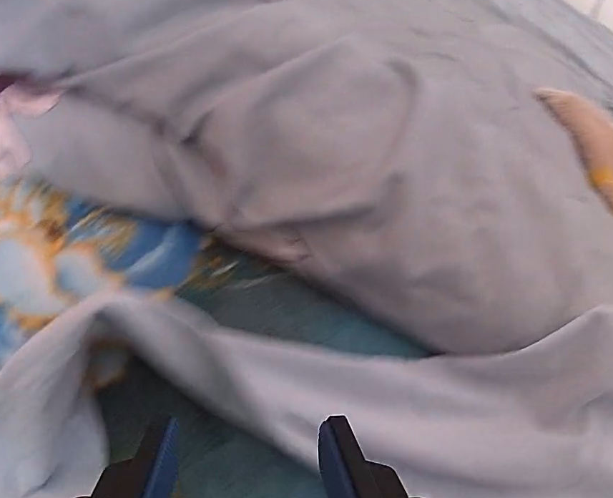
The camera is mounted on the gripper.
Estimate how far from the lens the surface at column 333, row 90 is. around 8 inches
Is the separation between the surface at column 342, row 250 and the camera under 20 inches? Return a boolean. true
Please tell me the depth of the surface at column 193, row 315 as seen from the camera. around 9 inches
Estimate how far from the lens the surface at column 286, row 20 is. around 8 inches
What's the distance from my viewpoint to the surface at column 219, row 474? around 7 inches
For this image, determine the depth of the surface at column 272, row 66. around 8 inches
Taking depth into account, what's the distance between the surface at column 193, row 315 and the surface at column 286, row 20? around 7 inches
